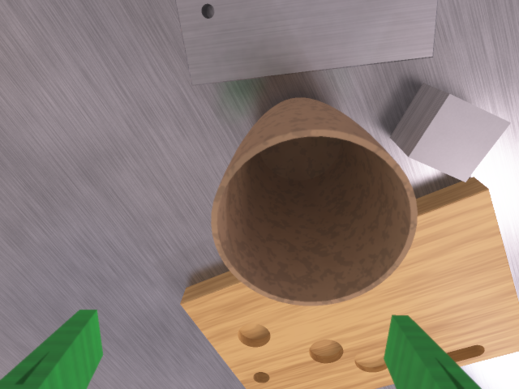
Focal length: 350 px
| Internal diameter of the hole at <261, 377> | 12 mm |
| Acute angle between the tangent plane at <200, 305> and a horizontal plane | 0 degrees |
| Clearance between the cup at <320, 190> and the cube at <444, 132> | 22 mm |
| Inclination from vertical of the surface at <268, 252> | 3 degrees |
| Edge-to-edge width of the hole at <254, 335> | 22 mm |
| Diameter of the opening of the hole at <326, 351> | 23 mm |
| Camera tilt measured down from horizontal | 64 degrees |
